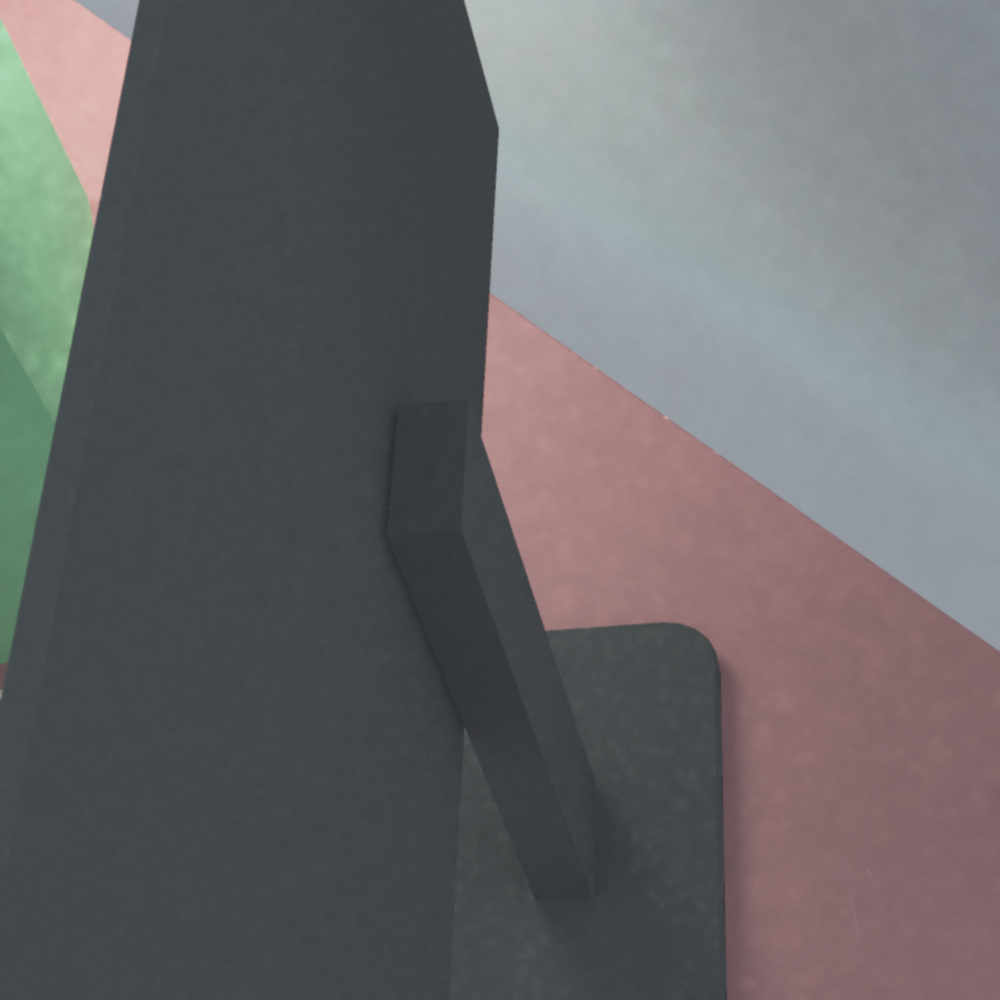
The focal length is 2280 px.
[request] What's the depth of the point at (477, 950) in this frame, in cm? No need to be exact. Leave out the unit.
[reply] 96
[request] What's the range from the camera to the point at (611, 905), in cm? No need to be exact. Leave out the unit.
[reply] 96
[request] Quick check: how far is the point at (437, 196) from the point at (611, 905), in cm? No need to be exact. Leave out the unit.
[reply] 30
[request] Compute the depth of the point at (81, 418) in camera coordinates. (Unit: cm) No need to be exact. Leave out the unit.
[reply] 49
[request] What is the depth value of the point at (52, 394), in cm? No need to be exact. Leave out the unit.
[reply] 100
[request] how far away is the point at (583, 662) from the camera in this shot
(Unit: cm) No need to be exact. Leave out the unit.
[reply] 103
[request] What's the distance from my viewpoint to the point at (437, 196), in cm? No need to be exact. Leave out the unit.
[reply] 89
